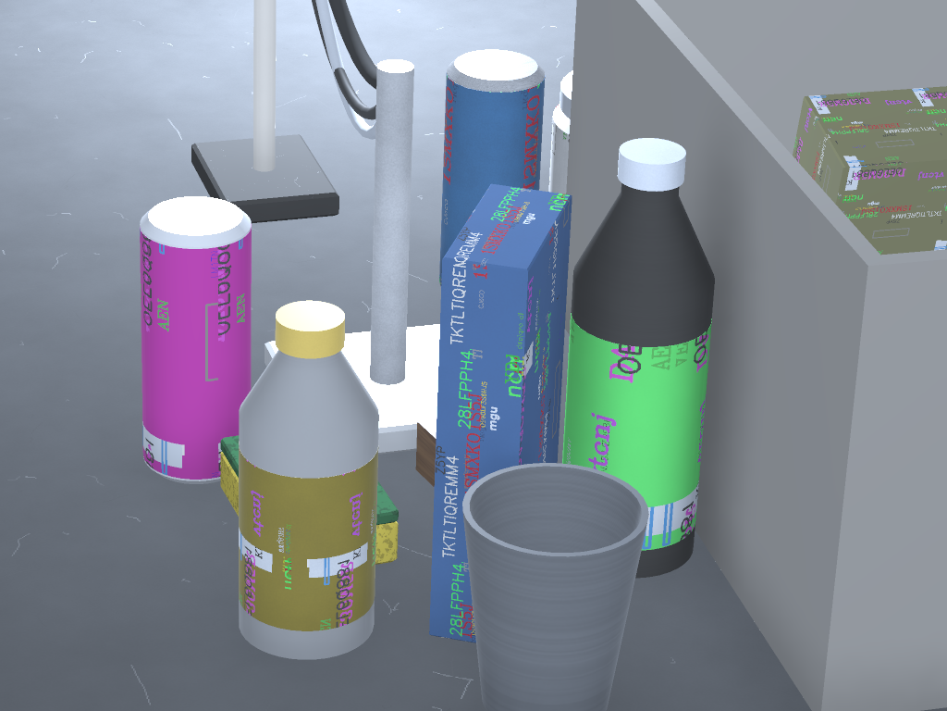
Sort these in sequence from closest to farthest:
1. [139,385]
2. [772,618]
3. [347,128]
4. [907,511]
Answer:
[907,511] → [772,618] → [139,385] → [347,128]

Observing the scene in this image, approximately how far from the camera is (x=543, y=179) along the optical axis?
1828 millimetres

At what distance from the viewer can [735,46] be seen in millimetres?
1601

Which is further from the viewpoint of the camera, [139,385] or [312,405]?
[139,385]

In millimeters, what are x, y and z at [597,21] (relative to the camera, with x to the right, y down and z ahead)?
(63, -170, 1542)

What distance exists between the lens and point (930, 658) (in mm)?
1317

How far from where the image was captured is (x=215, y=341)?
1445 mm

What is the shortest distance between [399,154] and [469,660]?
277mm

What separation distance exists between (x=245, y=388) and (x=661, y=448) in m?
0.216

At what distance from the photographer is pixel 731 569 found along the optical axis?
1.413m

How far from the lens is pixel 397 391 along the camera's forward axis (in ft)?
5.070

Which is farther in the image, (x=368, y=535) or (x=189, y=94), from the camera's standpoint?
(x=189, y=94)

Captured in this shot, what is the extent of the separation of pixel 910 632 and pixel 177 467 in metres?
0.379

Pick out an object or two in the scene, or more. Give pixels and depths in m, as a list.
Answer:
- can (193, 333): 1.441 m
- bottle (307, 493): 1.308 m

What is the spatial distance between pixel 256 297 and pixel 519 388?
1.304ft

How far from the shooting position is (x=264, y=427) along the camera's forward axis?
1.303m

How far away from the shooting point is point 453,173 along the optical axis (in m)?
1.639

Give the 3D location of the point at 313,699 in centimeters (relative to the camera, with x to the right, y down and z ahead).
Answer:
(-7.0, 15.0, 131.9)
